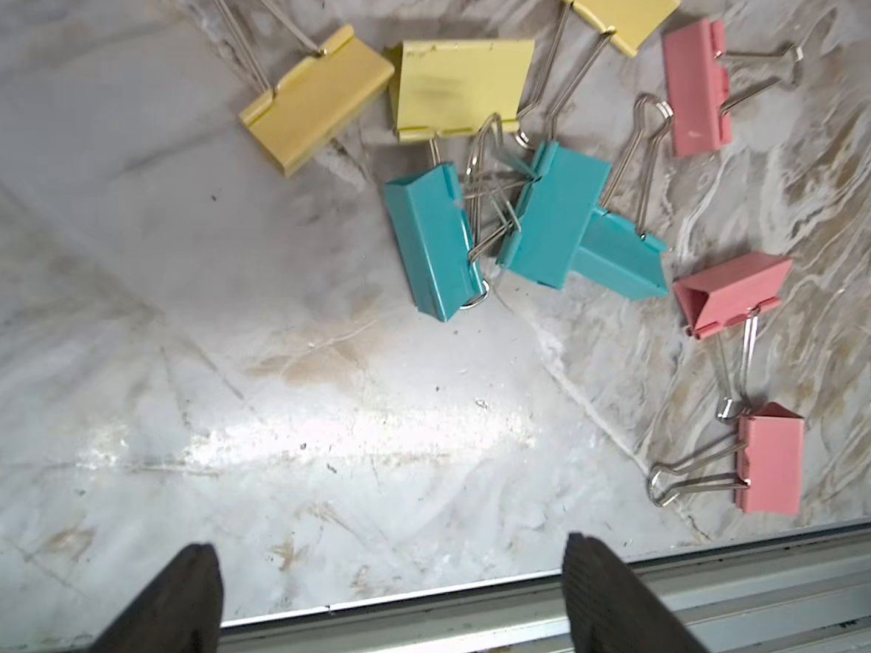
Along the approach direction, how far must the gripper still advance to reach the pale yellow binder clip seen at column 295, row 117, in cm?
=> 11.5 cm
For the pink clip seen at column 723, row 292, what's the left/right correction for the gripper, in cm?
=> Right by 15.1 cm
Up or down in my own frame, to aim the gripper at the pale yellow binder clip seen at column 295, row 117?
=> Up
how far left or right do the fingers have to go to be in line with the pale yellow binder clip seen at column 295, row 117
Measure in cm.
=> Left by 3.4 cm
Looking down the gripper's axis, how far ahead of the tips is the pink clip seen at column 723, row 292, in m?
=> 0.139 m
